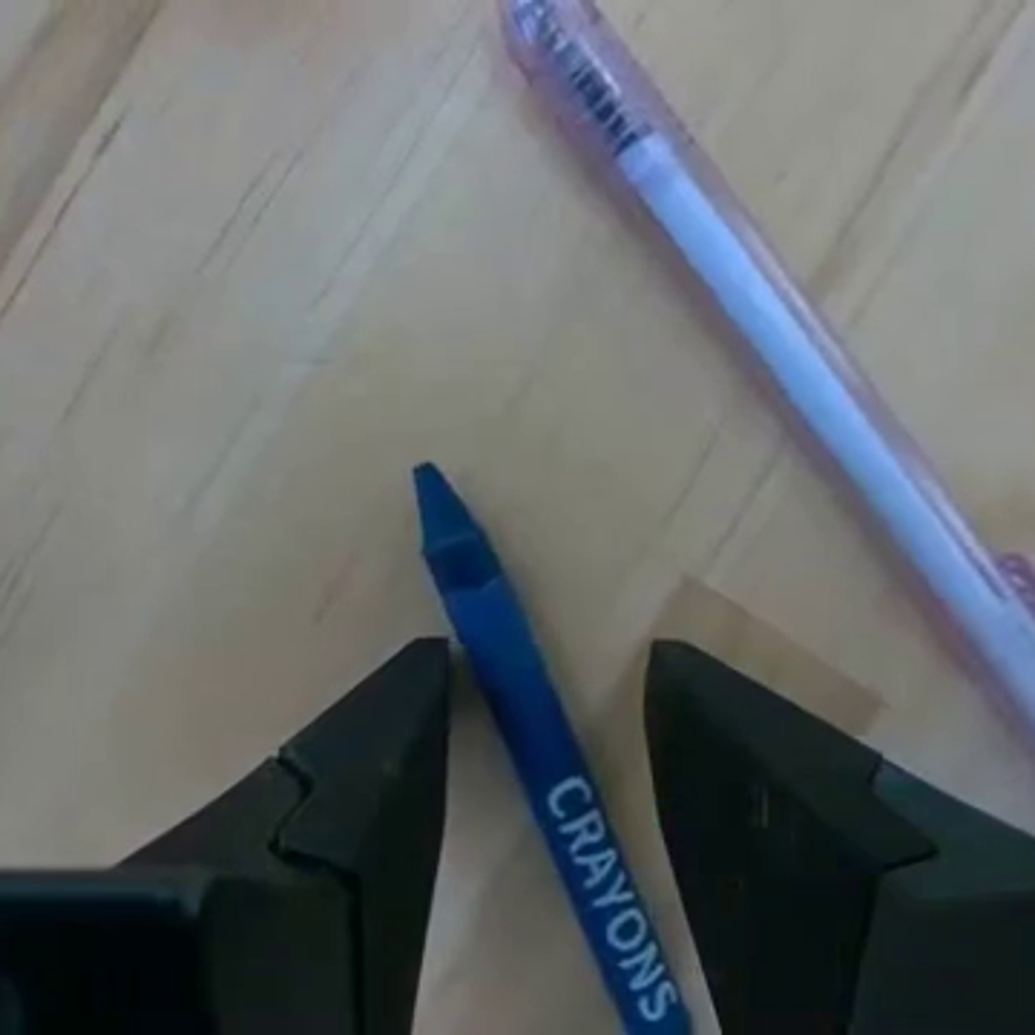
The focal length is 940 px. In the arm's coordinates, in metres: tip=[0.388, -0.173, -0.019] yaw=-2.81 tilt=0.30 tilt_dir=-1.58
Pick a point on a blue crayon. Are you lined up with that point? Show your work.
Blue crayon: pixel (527, 731)
Going straight down, the gripper lands at: (560, 688)
Gap right in the image ≈ -0.006 m
Gap up in the image ≈ -0.002 m
Image right, in the arm's axes = (cos(yaw), sin(yaw)) = (cos(-2.81), sin(-2.81)) = (-0.946, -0.326)
Image up, in the arm's axes = (-sin(yaw), cos(yaw)) = (0.326, -0.946)
Move = gap right * image right + gap up * image up = -0.006 * (-0.946, -0.326) + (-0.002) * (0.326, -0.946) = (0.005, 0.004) m
Target = tip + move = (0.388, -0.173) + (0.005, 0.004) = (0.393, -0.169) m
Length of the move = sqrt(0.005^2 + 0.004^2) = 0.006 m
Lined up (within 0.02 m)? 0.006 < 0.02, so yes
